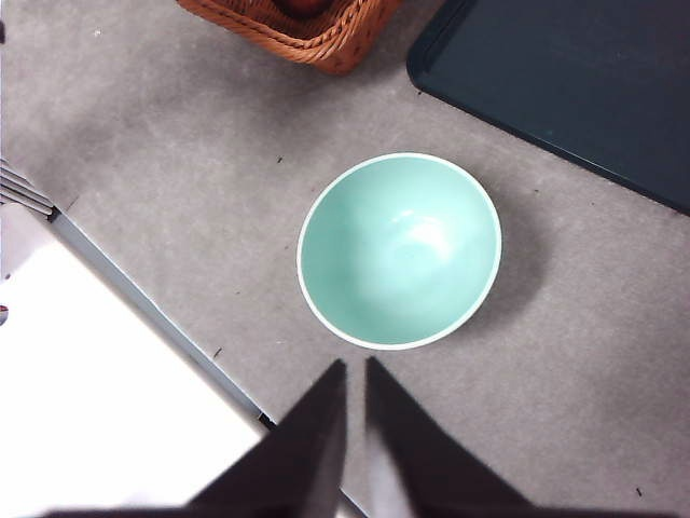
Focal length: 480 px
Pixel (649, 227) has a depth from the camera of 29.0 cm.
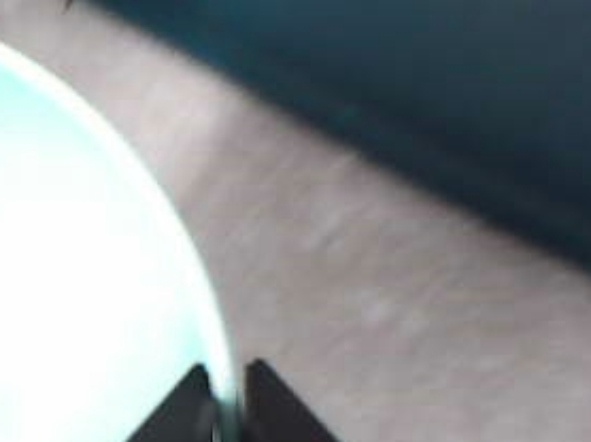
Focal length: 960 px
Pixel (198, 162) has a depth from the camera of 30.1 cm.
